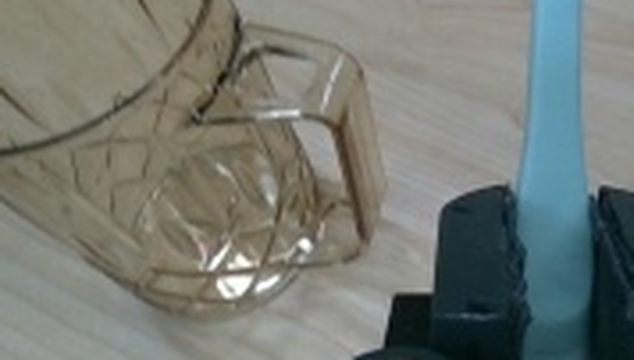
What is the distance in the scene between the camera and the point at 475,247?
87 millimetres

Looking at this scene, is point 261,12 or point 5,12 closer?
point 5,12

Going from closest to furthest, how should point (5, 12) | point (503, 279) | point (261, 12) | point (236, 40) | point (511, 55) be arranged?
point (503, 279)
point (236, 40)
point (5, 12)
point (511, 55)
point (261, 12)

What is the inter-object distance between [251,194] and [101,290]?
0.298 ft

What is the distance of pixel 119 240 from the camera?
209 mm

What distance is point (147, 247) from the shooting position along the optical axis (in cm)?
21.5

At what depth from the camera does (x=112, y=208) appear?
19.7 centimetres

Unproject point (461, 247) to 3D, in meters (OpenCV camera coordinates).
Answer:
(0.017, 0.008, 0.088)

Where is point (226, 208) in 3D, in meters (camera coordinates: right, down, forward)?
(-0.022, 0.008, 0.214)

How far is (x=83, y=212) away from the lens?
0.20 m

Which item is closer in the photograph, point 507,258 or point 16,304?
point 507,258

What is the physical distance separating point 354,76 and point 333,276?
0.279ft

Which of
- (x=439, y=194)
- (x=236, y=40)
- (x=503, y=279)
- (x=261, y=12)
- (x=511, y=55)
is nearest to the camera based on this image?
(x=503, y=279)

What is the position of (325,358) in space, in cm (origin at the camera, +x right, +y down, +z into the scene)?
(0.4, 5.4, 24.0)

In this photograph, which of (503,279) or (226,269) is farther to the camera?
(226,269)

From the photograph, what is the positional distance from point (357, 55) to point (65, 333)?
14.1cm

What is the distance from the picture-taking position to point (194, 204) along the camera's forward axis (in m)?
0.21

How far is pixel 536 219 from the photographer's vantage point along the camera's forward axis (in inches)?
3.67

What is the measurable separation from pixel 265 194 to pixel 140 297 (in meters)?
0.06

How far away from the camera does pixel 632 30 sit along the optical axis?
0.886ft

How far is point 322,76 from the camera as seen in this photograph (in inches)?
7.43

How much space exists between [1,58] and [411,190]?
12.4cm

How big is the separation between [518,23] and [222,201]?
0.14 meters
